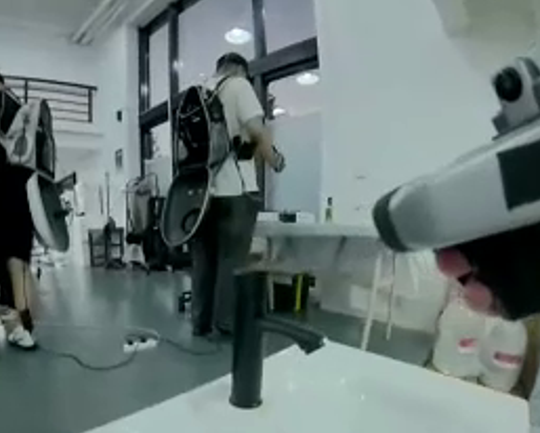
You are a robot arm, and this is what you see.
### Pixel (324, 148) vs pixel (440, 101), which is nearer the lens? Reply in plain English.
The nearer one is pixel (440, 101).

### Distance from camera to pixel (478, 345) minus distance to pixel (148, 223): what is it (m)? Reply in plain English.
-2.97 meters.

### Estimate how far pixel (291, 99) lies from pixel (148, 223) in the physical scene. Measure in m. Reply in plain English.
Looks like 2.70 meters.

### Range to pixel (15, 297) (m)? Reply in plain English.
1.46 meters from the camera.

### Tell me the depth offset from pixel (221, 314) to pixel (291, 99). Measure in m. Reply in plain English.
1.96 meters.

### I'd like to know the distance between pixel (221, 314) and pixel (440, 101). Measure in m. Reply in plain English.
Estimated: 2.47 meters.

